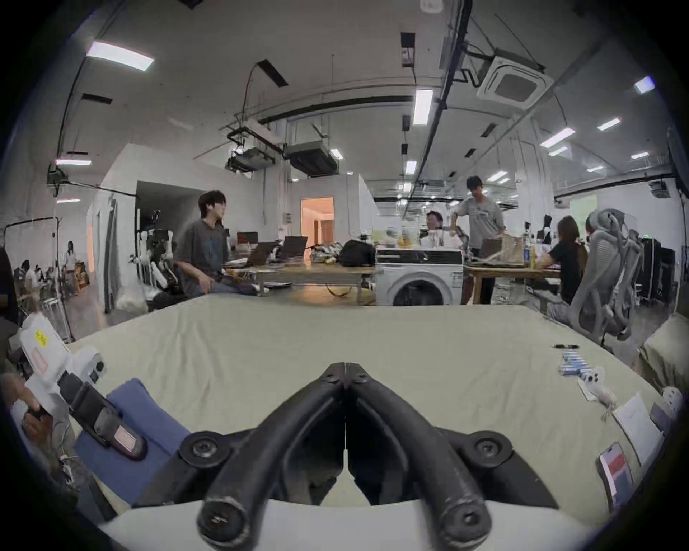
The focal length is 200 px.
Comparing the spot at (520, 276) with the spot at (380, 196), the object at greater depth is the spot at (380, 196).
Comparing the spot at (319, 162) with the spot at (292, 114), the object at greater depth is the spot at (319, 162).
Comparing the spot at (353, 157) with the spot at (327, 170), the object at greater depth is the spot at (353, 157).
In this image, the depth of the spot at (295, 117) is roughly five hundred five centimetres.
